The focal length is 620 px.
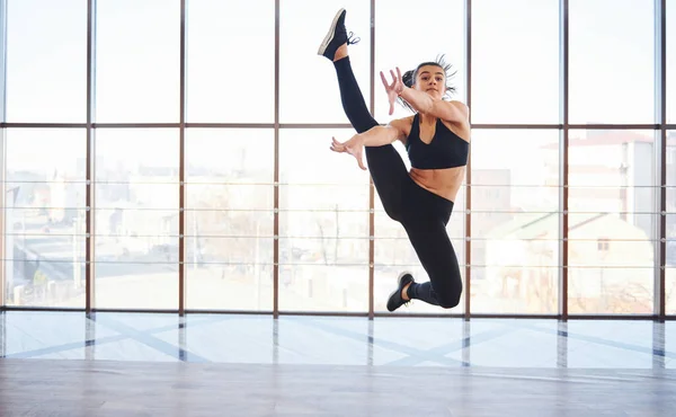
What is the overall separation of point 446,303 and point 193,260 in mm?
3576

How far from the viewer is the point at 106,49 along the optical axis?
577 centimetres

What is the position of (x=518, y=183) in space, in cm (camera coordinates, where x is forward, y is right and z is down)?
(572, 166, -23)

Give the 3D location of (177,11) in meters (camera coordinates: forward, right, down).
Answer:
(5.71, -1.47, -1.80)

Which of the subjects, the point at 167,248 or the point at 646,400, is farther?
the point at 167,248

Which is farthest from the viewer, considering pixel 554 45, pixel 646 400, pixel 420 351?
pixel 554 45

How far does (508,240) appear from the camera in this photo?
570 centimetres

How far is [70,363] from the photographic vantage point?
408cm

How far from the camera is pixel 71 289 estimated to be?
5871 millimetres

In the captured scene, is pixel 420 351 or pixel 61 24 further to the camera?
pixel 61 24

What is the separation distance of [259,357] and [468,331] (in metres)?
1.87

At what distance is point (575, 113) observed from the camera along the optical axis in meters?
5.67

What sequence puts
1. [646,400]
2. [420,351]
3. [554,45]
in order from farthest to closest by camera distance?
[554,45] → [420,351] → [646,400]

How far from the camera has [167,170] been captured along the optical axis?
5777 millimetres

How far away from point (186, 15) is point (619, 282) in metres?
4.67

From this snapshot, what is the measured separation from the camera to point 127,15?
5.75 m

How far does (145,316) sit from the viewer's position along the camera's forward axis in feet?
18.8

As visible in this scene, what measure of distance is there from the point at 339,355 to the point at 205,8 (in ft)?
11.1

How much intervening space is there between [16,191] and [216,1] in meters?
2.60

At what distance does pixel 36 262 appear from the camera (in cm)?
591

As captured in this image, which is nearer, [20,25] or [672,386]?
[672,386]

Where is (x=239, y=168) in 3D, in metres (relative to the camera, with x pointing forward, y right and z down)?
(5.79, -0.92, -0.37)

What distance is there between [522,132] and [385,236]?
61.6 inches
